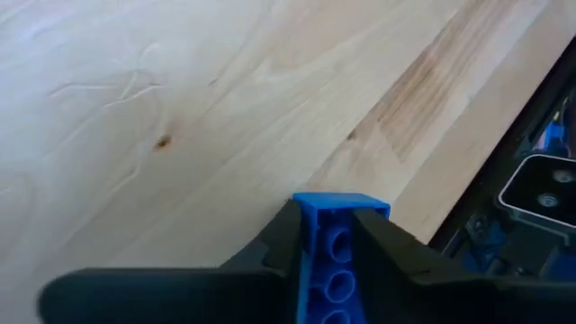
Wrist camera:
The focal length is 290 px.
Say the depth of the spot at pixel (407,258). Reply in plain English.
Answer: I'd say 2.5 inches.
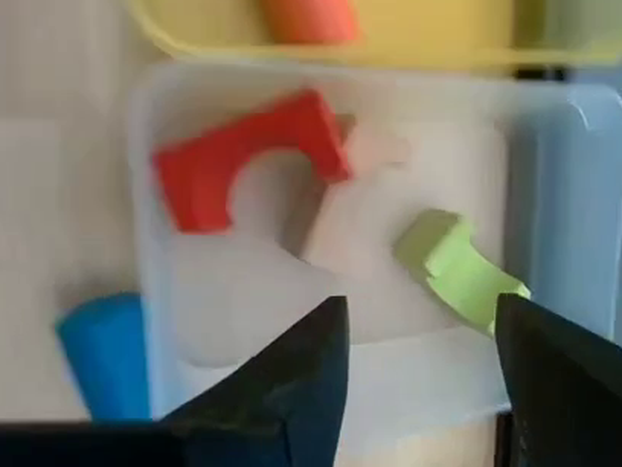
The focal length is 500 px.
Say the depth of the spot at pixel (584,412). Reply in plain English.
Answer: I'd say 2.6 inches.
